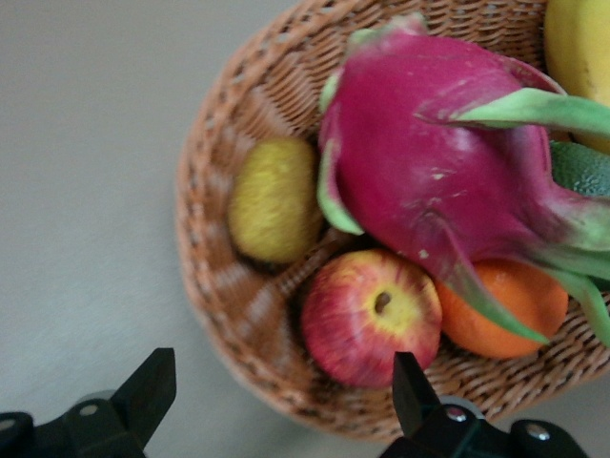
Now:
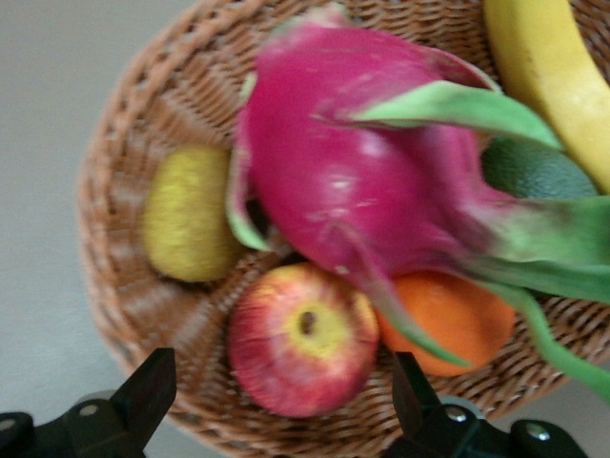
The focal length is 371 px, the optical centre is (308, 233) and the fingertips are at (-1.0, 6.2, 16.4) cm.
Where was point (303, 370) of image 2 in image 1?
[380, 344]
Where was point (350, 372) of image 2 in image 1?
[421, 348]
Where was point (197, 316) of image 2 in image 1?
[265, 295]
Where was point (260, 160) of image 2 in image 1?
[353, 153]
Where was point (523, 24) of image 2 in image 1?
[584, 38]
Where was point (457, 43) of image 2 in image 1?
[512, 52]
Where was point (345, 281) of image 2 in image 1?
[417, 265]
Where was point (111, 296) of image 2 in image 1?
[205, 269]
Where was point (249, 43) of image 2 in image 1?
[331, 45]
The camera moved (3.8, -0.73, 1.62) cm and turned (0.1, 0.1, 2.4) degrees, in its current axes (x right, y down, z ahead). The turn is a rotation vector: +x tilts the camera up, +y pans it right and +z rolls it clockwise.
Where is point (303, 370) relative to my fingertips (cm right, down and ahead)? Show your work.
Same point in image 1: (380, 344)
Lens distortion: small
With the camera's turn undone = (380, 344) rotated by (-0.1, -0.1, -2.4) degrees = (384, 342)
Disparity in x = 384 - 303 = 81 px
Pixels from centre = 384 - 308 = 76 px
Depth = (focal length * move right - pixels from centre * move ahead) / disparity = (371 * 3.8 - 76 * 1.62) / 81 = (1409.8 - 123.12) / 81 = 1286.68 / 81 = 15.9 cm
Right of the camera = (x - centre x) * depth / focal length = (303 - 308) * 15.9 / 371 = -0.2 cm
Down from the camera = (y - centre y) * depth / focal length = (370 - 233) * 15.9 / 371 = 5.9 cm
Offset = (right, down, depth) - fingertips = (-0.2, 5.9, 15.9) - (-1.0, 6.2, 16.4) = (0.8, -0.3, -0.5) cm
Between the fingers? yes
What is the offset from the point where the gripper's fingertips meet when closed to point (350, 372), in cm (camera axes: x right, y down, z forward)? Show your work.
Same point in image 1: (421, 348)
Lens distortion: small
With the camera's turn undone = (421, 348) rotated by (-0.1, -0.1, -2.4) degrees = (425, 344)
Disparity in x = 425 - 350 = 75 px
Pixels from centre = 425 - 308 = 117 px
Depth = (focal length * move right - pixels from centre * move ahead) / disparity = (371 * 3.8 - 117 * 1.62) / 75 = (1409.8 - 189.54) / 75 = 1220.26 / 75 = 16.3 cm
Right of the camera = (x - centre x) * depth / focal length = (350 - 308) * 16.3 / 371 = 1.8 cm
Down from the camera = (y - centre y) * depth / focal length = (372 - 233) * 16.3 / 371 = 6.1 cm
Offset = (right, down, depth) - fingertips = (1.8, 6.1, 16.3) - (-1.0, 6.2, 16.4) = (2.8, -0.1, -0.1) cm
Between the fingers? maybe
